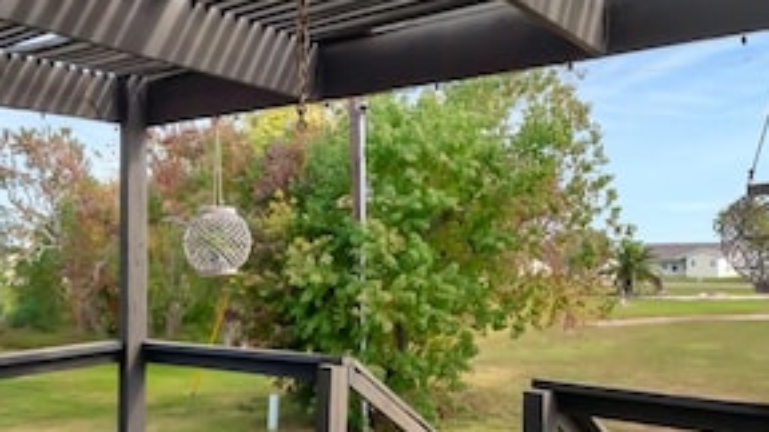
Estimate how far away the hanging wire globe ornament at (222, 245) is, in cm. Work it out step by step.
Endpoints: (217, 204), (217, 277)
Real size ≈ 32.3 cm
Size in the image = 277 - 204 = 73 px
Focal length ≈ 770 px
Distance from the camera = focal length · real size / size in the image = 770 · 32.3 / 73 = 340.7 cm
